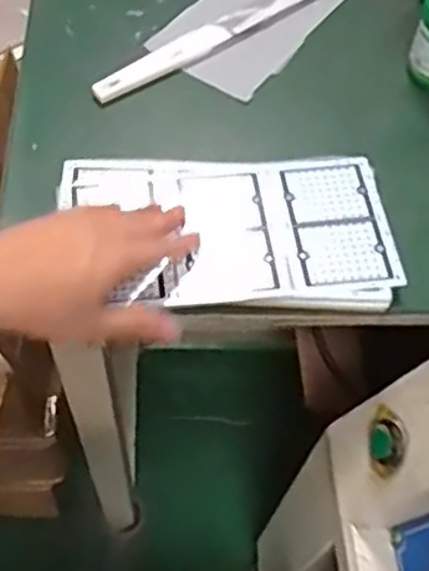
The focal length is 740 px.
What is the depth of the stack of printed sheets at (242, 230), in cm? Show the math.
Endpoints: (59, 207), (383, 203)
Physical size ≈ 24.5 cm
Apparent size = sqrt((383 - 59)^2 + (207 - 203)^2) = 324 px
Depth = focal length * physical size / apparent size = 740 * 24.5 / 324 = 56.0 cm
